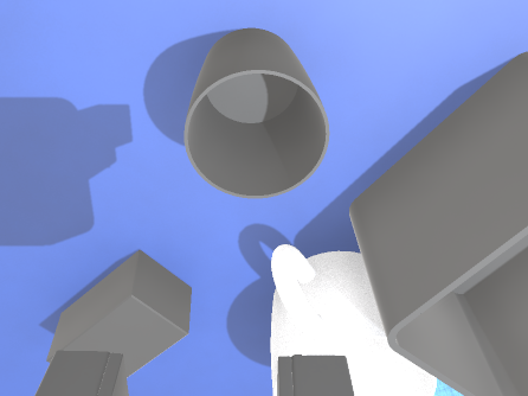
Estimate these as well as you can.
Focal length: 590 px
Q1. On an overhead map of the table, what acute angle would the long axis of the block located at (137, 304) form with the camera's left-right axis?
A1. 42°

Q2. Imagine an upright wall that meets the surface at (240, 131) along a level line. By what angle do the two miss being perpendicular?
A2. 84°

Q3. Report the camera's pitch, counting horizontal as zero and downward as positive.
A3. 56°

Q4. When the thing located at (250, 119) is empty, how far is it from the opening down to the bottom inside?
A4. 5.1 cm

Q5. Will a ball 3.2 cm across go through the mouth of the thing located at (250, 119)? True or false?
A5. true

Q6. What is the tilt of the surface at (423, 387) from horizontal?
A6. 89°

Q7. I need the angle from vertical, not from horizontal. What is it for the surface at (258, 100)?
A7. 90°

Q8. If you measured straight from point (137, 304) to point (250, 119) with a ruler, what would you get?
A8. 10.2 cm

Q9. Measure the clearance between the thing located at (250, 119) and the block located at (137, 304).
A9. 8.6 cm

